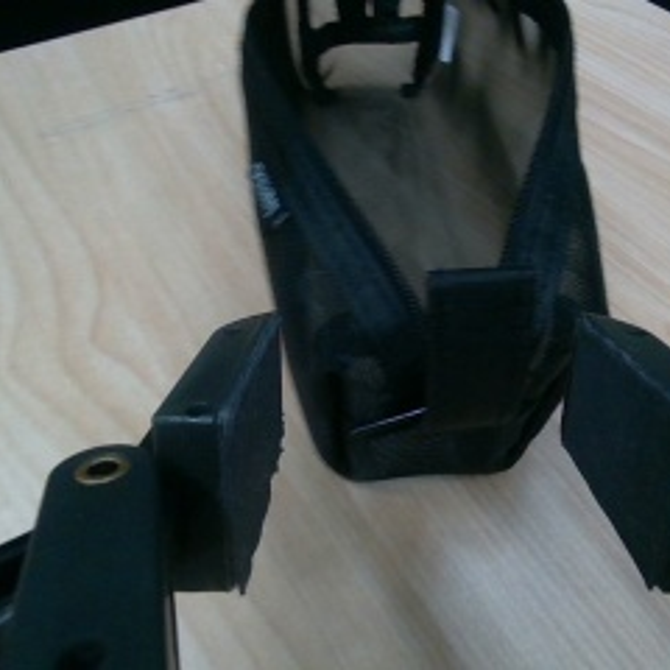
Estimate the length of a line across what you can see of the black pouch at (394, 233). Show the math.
Physical size ≈ 7.0 cm
Edges: (266, 250), (590, 208)
Size in the image = sqrt((590 - 266)^2 + (250 - 208)^2) = 327 px
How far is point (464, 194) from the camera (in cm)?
24.4
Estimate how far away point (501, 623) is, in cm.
14.6
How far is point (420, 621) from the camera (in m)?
0.146
